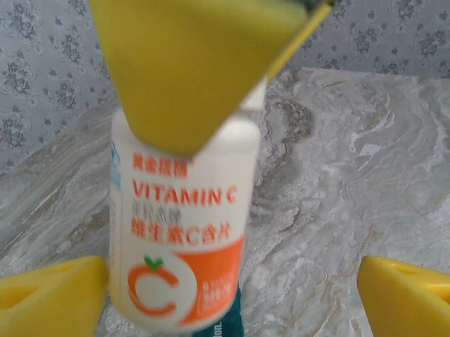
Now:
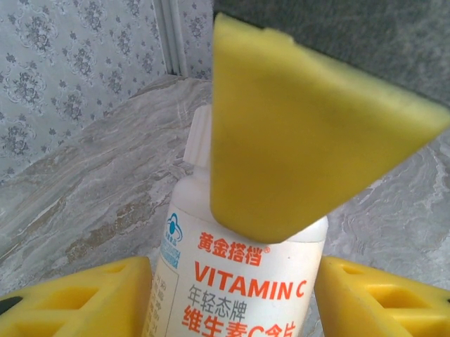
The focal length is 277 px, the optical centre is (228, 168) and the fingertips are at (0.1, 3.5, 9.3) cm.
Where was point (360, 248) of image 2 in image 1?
[359, 214]
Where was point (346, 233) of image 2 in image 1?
[344, 200]
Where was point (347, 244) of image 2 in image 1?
[346, 211]
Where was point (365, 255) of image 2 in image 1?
[364, 220]
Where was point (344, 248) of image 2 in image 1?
[343, 214]
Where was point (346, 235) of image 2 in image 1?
[345, 202]
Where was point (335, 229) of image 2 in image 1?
[334, 198]
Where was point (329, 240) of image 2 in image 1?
[327, 208]
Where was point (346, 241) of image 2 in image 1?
[344, 208]
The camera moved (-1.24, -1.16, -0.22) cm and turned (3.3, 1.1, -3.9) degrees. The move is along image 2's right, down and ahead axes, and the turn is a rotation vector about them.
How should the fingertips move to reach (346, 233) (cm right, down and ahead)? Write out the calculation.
Match in image 1: (344, 200)
Lens distortion: small
With the camera's turn undone = (344, 200) rotated by (-3.3, -1.1, 3.9) degrees = (336, 224)
Shift in x = 336 - 346 = -10 px
Pixels from centre = 336 - 228 = 108 px
Depth = (focal length * move right - pixels from centre * move ahead) / shift = (277 * (-1.24) - 108 * (-0.22)) / (-10) = (-343.48 - (-23.76)) / (-10) = -319.72 / (-10) = 32.0 cm
Right of the camera = (x - centre x) * depth / focal length = (346 - 228) * 32.0 / 277 = 13.6 cm
Down from the camera = (y - centre y) * depth / focal length = (233 - 168) * 32.0 / 277 = 7.5 cm
From the fingertips = (right, down, depth) - fingertips = (13.6, 7.5, 32.0) - (0.1, 3.5, 9.3) = (13.5, 4.0, 22.7) cm
If I closed now, would that point be between the fingertips? no
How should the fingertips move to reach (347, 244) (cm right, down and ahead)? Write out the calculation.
Match in image 1: (346, 211)
Lens distortion: small
With the camera's turn undone = (346, 211) rotated by (-3.3, -1.1, 3.9) degrees = (337, 235)
Shift in x = 337 - 347 = -10 px
Pixels from centre = 337 - 228 = 109 px
Depth = (focal length * move right - pixels from centre * move ahead) / shift = (277 * (-1.24) - 109 * (-0.22)) / (-10) = (-343.48 - (-23.98)) / (-10) = -319.5 / (-10) = 31.9 cm
Right of the camera ≈ 13.9 cm
Down from the camera ≈ 8.8 cm
From the fingertips = (right, down, depth) - fingertips = (13.9, 8.8, 31.9) - (0.1, 3.5, 9.3) = (13.8, 5.3, 22.6) cm
If I closed now, would that point be between the fingertips? no
